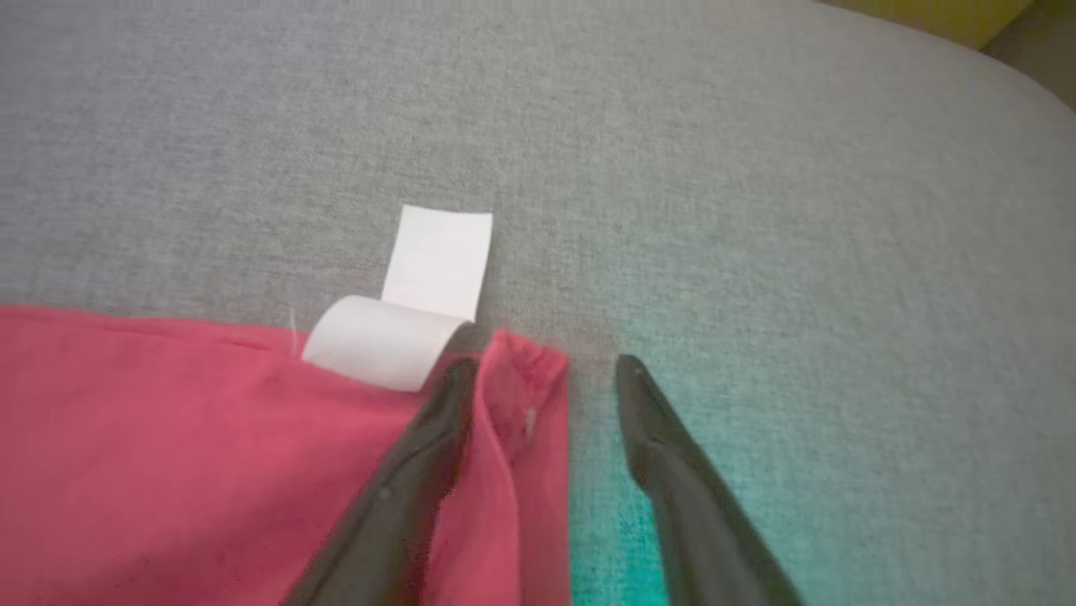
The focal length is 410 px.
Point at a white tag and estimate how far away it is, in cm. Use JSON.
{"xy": [379, 339], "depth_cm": 9.6}
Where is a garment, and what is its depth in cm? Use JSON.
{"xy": [192, 447], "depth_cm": 8.5}
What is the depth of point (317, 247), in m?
0.110
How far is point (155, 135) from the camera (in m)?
0.117
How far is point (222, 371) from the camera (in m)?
0.094
